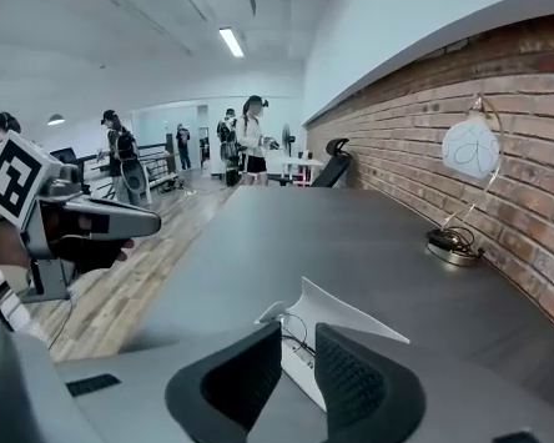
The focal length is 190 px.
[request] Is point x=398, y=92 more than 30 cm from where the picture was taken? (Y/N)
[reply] Y
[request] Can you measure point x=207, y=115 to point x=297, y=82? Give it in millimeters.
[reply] 2334 mm
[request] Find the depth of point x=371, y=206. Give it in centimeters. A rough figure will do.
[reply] 73 cm
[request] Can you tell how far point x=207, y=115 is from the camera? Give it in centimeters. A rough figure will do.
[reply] 446 cm
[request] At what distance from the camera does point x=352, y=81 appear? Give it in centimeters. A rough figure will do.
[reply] 108 cm
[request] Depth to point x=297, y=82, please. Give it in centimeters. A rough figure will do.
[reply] 401 cm
